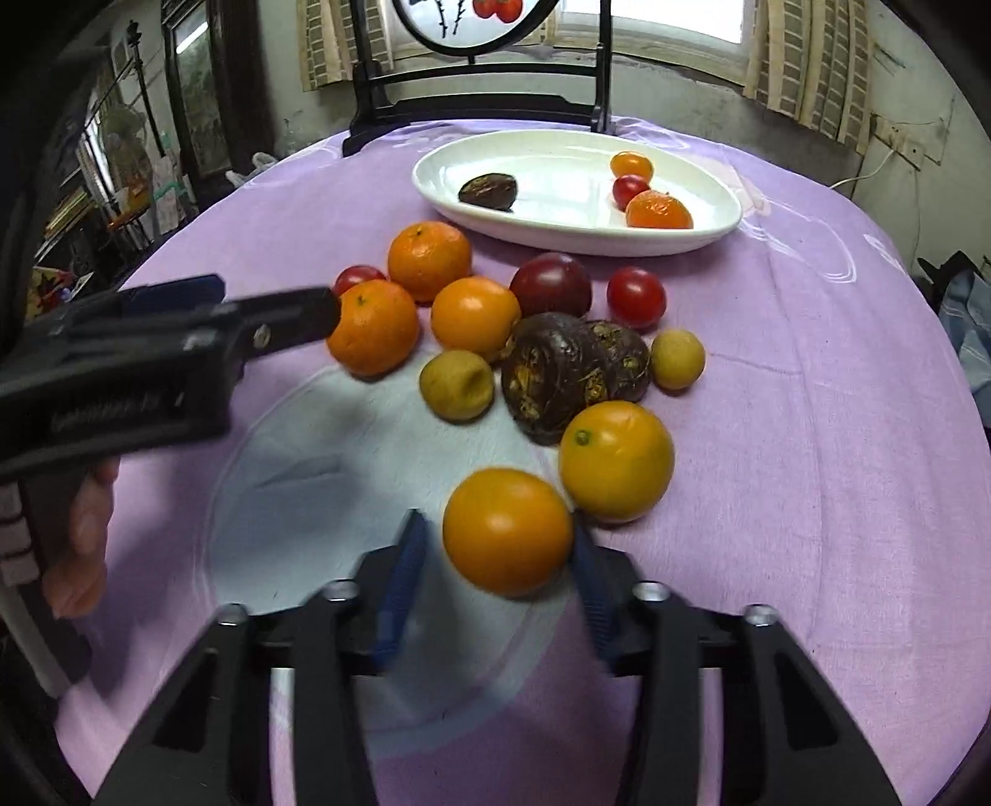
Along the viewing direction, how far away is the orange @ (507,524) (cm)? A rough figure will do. Somewhere near 10 centimetres.
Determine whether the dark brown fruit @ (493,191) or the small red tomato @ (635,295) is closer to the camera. The nearer one is the small red tomato.
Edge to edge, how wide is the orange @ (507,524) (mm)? Looks like 37 millimetres.
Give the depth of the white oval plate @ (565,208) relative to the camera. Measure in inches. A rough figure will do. Approximately 10 inches.
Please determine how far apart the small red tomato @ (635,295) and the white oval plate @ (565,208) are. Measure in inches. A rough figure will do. It's about 5 inches.
